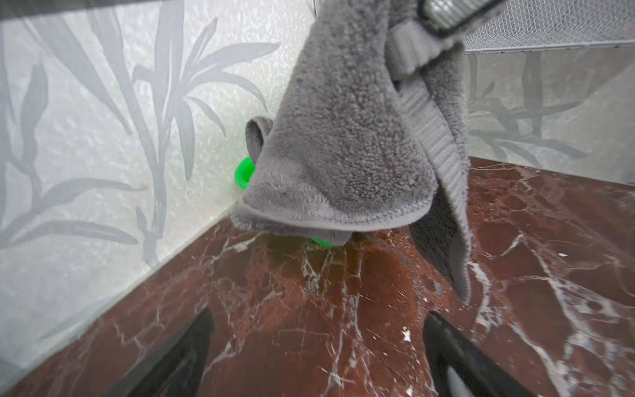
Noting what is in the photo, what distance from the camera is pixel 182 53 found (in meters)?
0.387

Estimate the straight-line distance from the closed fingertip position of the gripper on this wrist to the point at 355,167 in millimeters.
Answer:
67

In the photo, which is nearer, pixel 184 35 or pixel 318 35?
pixel 318 35

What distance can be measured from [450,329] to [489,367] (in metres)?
0.015

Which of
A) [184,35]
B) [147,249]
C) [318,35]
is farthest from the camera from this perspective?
[147,249]

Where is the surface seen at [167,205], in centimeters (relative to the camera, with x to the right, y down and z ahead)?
(-28.8, 1.4, 43.0)

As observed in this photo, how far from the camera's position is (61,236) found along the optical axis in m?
0.330

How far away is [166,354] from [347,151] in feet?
0.309

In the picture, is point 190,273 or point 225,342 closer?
point 225,342

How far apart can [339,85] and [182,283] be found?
0.409 meters

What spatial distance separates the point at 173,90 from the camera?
39.2 cm

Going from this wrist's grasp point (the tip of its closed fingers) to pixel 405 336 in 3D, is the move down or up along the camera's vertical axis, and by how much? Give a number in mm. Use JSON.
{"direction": "down", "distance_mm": 103}

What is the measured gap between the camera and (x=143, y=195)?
1.302ft

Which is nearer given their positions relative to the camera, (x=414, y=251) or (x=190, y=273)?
(x=414, y=251)

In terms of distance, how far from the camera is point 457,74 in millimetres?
95

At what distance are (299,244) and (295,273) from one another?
2.06 inches

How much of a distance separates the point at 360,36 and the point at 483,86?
1.793 feet

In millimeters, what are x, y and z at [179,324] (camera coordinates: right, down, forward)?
(-198, 172, 322)

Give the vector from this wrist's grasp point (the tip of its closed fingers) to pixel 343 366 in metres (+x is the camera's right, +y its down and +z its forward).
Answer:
(0.031, 0.129, 0.160)

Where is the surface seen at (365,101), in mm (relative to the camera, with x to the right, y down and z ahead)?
(19, -36, 88)

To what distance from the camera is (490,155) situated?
53.3 cm

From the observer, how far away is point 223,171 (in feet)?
1.649

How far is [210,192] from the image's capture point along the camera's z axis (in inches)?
19.36

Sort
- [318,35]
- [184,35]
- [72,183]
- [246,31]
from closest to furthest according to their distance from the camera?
[318,35] < [72,183] < [184,35] < [246,31]

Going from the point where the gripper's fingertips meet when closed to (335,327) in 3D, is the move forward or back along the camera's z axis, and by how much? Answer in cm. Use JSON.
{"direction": "forward", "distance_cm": 19.1}

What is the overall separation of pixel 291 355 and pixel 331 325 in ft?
0.191

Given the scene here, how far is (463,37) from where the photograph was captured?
91 mm
